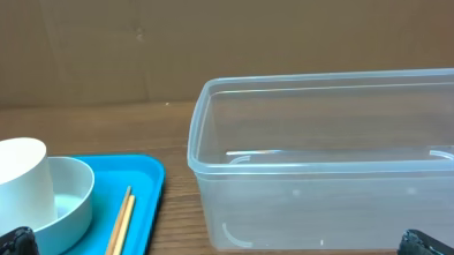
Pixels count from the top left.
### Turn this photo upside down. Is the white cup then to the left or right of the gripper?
right

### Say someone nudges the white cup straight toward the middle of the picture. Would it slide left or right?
right

